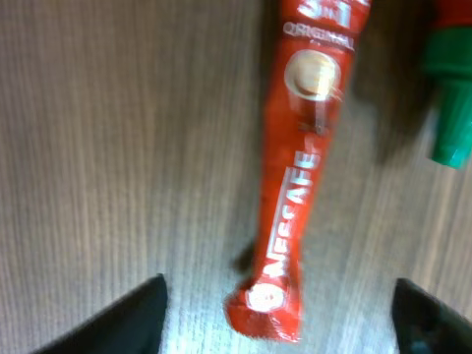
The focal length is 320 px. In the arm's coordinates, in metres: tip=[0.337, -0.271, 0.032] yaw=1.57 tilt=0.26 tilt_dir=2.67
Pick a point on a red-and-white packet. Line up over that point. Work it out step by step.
Red-and-white packet: at (323, 24)
Going straight down, the gripper lands at: (270, 253)
Gap right in the picture: about 0.017 m
Gap up in the picture: about 0.082 m
Picture right, in the arm's axes = (cos(yaw), sin(yaw)) = (cos(1.57), sin(1.57)) = (0.001, 1.000)
Picture up, in the arm's axes = (-sin(yaw), cos(yaw)) = (-1.000, 0.001)
Move = gap right * picture right + gap up * picture up = 0.017 * (0.001, 1.000) + 0.082 * (-1.000, 0.001) = (-0.082, 0.017) m
New position = tip + move = (0.337, -0.271) + (-0.082, 0.017) = (0.255, -0.254) m
Distance to move = sqrt((-0.082)^2 + 0.017^2) = 0.084 m
Lined up already (within 0.02 m)? 0.084 >= 0.02, so no
